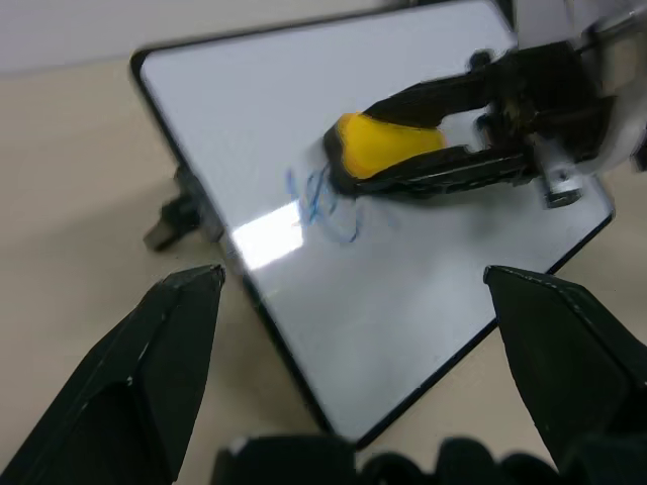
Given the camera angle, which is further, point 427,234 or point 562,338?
point 427,234

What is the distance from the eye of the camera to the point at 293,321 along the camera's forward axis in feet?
0.571

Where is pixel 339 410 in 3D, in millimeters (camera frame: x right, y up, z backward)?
(6, -71, -172)

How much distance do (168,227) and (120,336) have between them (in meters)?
0.105

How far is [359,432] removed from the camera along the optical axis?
6.82 inches

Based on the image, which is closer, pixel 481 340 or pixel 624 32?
pixel 624 32

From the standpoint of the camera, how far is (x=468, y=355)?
0.211m

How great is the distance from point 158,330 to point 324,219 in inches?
5.19

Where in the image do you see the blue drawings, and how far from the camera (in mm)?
(326, 202), 197 mm

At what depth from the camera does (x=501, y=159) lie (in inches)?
6.87

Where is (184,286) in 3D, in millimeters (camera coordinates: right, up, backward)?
(-28, -8, -80)

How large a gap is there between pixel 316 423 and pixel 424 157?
0.125 meters

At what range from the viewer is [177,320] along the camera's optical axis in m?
0.074

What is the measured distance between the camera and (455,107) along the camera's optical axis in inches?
7.63

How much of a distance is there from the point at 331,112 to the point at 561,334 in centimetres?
16.8

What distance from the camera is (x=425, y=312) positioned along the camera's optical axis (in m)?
0.204

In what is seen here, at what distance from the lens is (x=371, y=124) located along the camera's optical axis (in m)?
0.186

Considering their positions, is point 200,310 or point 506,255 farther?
point 506,255
